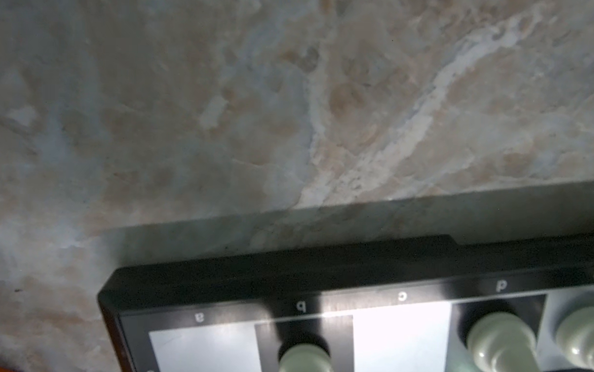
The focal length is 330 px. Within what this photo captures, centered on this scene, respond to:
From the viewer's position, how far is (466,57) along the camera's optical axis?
0.321 ft

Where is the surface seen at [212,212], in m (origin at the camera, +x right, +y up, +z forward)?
(-0.028, -0.009, 0.108)

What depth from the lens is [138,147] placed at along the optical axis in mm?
101

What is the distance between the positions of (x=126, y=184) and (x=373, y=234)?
82mm

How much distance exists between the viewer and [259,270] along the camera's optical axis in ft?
0.328

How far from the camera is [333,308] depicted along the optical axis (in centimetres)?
10.0

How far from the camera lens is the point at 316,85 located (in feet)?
0.323

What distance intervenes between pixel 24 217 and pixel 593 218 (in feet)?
0.630

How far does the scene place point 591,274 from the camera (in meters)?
0.101

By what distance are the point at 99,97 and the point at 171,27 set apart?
0.093 feet

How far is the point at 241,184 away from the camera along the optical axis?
10.6cm

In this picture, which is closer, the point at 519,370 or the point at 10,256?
the point at 519,370

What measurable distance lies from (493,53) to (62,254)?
0.485ft

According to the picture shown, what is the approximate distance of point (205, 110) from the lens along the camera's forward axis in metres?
0.099

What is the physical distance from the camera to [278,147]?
4.06 inches

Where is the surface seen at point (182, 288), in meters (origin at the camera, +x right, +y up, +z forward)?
(-0.035, -0.029, 0.098)

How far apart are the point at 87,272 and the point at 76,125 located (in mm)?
46

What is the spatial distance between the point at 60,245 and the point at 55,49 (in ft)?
0.186

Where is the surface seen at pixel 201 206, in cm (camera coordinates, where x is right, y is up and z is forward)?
(-3.1, -0.7, 10.7)

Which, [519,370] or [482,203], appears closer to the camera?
[519,370]
